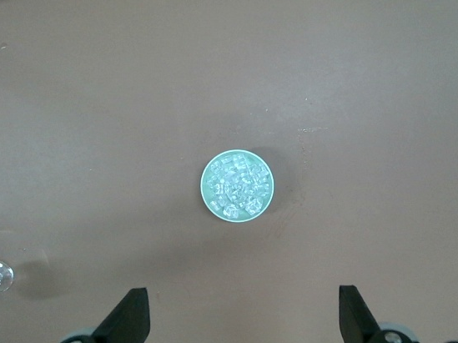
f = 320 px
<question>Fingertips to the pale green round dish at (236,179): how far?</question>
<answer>Close to 17.7 in.</answer>
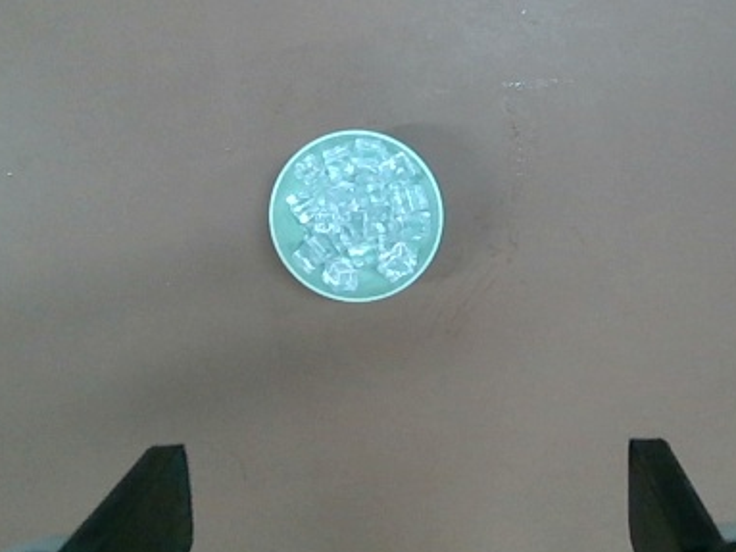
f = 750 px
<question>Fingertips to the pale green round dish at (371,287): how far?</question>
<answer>Close to 17.1 in.</answer>
